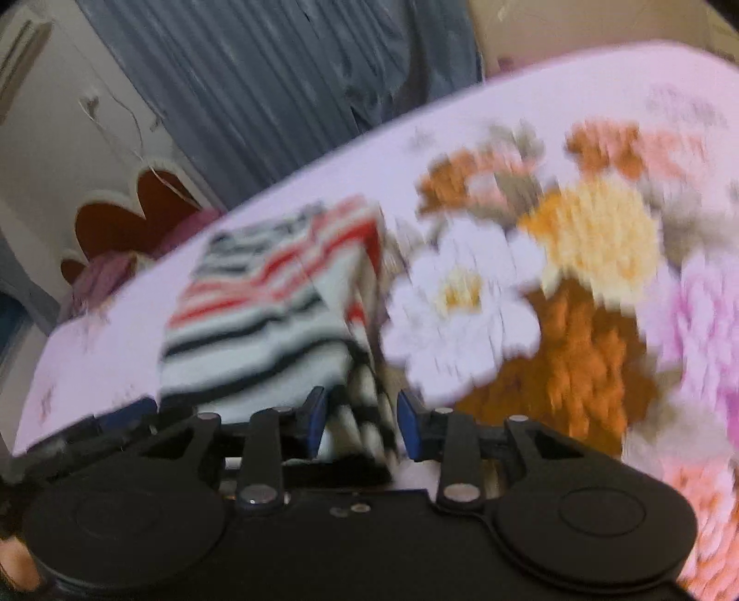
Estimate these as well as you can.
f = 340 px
Q: Tell me whether the spot at pixel 298,433 is closer to the camera than the spot at pixel 387,31. Write 1 for yes and 0 for no.
A: 1
Q: Is the spot at pixel 492,229 nearer to the camera than the spot at pixel 427,478, or the other way round?
A: the spot at pixel 427,478
Q: What distance separates the spot at pixel 298,433 from the spot at pixel 387,31?
A: 139.9 centimetres
Q: Give the 3D distance separating the spot at pixel 180,67 and the spot at pixel 427,478.
A: 169.6 centimetres
Q: How far away does the spot at pixel 180,67 sit from the point where this was shot?
A: 105.4 centimetres
